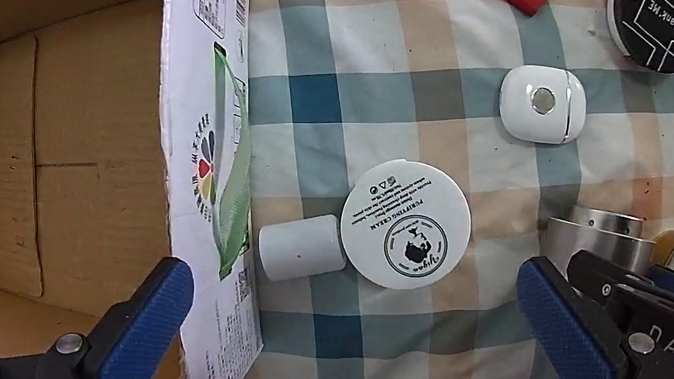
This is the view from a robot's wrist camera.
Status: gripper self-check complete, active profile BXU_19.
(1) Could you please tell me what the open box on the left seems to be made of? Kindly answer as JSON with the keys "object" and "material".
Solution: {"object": "open box", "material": "cardboard"}
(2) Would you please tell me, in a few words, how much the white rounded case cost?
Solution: Sorry, the photo can't show that.
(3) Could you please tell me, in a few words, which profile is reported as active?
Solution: BXU_19
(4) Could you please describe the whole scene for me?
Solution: A checked cloth in blue, tan and white is spread out with several small items on it, including a round white container with a printed lid, a plain white cylinder, a white rounded case and a shiny metallic cylinder. An open box stands on the left, and parts of the gripper show at the lower corners.
